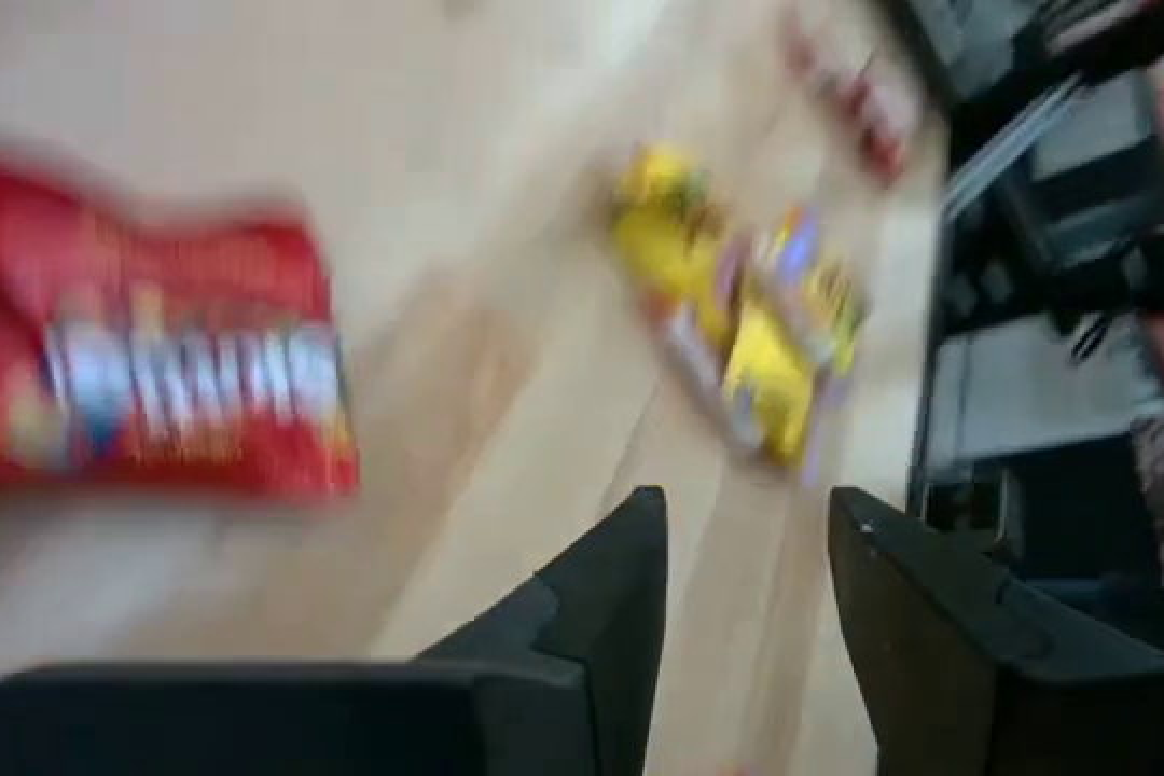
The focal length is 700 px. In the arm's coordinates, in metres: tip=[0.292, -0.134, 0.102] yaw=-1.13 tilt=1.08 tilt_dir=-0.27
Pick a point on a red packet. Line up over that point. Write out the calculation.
Red packet: at (177, 378)
Spot straight below the gripper: (401, 574)
Error right in the picture ≈ -0.059 m
Error up in the picture ≈ 0.029 m
Picture right, in the arm's axes = (cos(yaw), sin(yaw)) = (cos(-1.13), sin(-1.13)) = (0.427, -0.904)
Picture up, in the arm's axes = (-sin(yaw), cos(yaw)) = (0.904, 0.427)
Move = error right * picture right + error up * picture up = -0.059 * (0.427, -0.904) + 0.029 * (0.904, 0.427) = (0.001, 0.066) m
Goal = tip + move = (0.292, -0.134) + (0.001, 0.066) = (0.293, -0.068) m
Length of the move = sqrt(0.001^2 + 0.066^2) = 0.066 m
Lined up before moving (within 0.02 m)? 0.066 >= 0.02, so no
